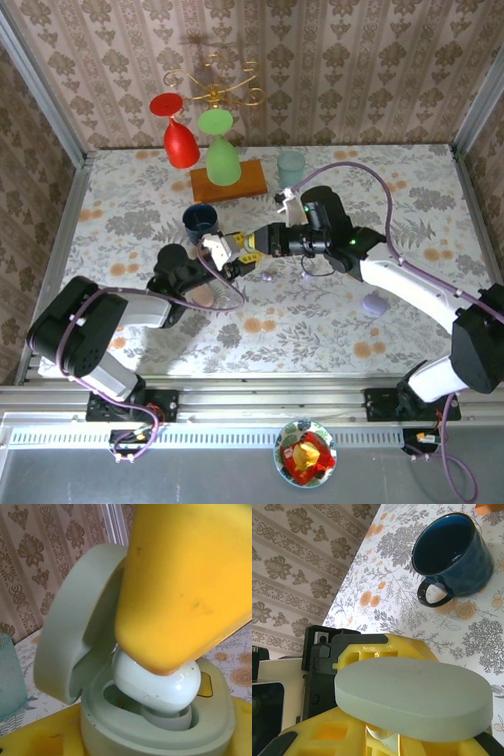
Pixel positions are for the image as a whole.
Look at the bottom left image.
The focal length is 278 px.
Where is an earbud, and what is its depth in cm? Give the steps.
Pixel: (156, 684)
Opposite edges: (113, 675), (197, 690)
Span in pixels = sqrt((197 - 113)**2 + (690 - 675)**2) = 85 px
Real span ~ 1.9 cm
Distance = focal length * real span / span in pixels = 278 * 1.9 / 85 = 6.2 cm
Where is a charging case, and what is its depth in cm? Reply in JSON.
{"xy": [159, 726], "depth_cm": 6.3}
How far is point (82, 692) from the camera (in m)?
0.070
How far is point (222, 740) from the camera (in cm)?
6.0
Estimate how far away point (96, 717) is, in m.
0.060
